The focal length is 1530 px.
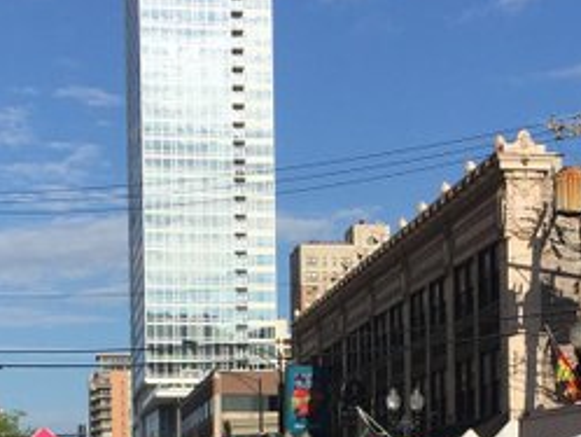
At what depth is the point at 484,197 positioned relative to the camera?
162ft

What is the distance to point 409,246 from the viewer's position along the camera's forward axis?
58317mm

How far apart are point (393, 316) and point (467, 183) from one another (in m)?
13.5

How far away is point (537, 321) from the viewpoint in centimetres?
4671

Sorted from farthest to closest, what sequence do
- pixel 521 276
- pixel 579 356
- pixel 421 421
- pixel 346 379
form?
pixel 346 379
pixel 421 421
pixel 521 276
pixel 579 356

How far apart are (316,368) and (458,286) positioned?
24.0 meters

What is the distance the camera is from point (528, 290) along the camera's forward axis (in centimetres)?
4701

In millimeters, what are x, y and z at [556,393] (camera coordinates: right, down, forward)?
(7699, 5064, 44045)

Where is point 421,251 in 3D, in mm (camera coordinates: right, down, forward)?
(4913, 1227, 57454)

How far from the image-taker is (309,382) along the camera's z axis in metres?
75.2

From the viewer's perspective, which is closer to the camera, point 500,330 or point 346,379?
point 500,330

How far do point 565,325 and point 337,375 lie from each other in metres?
28.0

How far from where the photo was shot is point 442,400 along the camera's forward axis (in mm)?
54633

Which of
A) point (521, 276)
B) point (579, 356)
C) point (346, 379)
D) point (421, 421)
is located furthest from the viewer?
point (346, 379)

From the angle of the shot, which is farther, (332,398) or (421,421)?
(332,398)

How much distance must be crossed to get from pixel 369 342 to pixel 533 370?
69.7ft

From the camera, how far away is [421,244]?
57209 mm

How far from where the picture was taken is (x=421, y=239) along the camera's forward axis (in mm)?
56806

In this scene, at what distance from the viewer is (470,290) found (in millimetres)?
51443

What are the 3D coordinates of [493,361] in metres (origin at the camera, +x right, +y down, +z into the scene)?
(6.52, 4.57, 48.95)

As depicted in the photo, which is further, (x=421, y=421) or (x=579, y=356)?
(x=421, y=421)

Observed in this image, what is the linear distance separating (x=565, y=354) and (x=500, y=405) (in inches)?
168

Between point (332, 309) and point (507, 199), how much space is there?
96.8ft
